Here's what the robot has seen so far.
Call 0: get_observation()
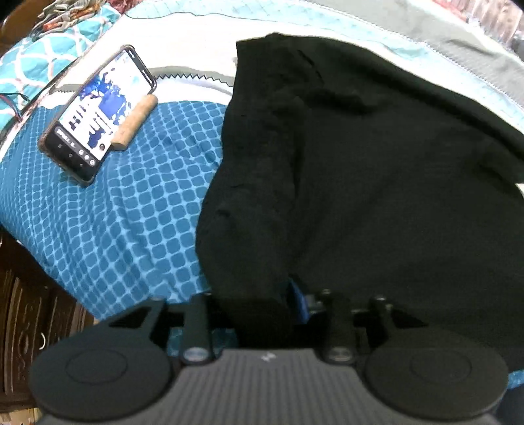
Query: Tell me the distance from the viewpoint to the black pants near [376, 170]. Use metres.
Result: ~0.198 m
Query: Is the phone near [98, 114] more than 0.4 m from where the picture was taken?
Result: no
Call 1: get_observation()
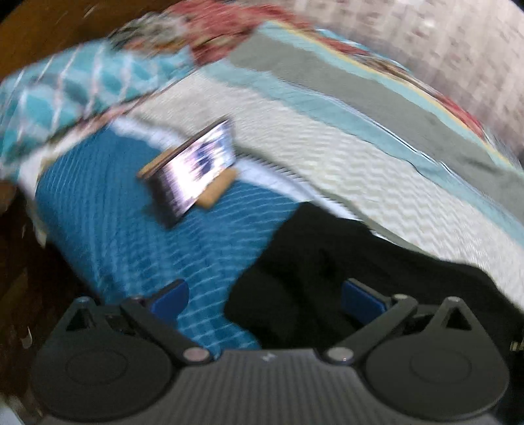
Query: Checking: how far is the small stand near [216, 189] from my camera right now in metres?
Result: ~0.296 m
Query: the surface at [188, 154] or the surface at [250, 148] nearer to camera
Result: the surface at [188, 154]
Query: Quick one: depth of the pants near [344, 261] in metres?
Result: ~0.266 m
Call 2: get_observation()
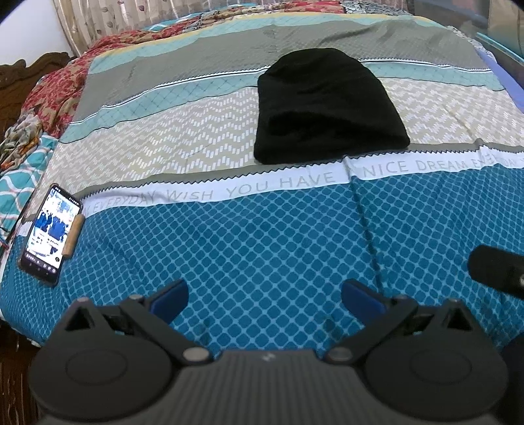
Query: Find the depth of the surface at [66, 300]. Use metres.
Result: ~0.207 m
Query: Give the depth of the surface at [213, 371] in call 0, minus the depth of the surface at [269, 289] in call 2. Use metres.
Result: -0.154 m
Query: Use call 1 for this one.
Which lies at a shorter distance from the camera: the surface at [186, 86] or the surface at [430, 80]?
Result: the surface at [186, 86]
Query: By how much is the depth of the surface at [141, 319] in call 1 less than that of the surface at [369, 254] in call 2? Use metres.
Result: 0.134 m
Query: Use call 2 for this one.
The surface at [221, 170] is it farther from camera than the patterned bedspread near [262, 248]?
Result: yes
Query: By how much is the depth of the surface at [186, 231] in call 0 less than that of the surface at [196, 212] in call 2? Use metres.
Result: 0.115 m
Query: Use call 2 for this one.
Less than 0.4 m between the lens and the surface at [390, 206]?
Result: yes
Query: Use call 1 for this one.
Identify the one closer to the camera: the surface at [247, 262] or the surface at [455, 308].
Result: the surface at [455, 308]
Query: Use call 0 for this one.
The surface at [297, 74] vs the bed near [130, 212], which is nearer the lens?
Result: the bed near [130, 212]
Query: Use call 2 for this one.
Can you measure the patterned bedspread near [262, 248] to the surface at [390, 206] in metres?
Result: ~0.140 m
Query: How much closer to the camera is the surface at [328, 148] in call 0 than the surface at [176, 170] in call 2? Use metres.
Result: 0.115 m
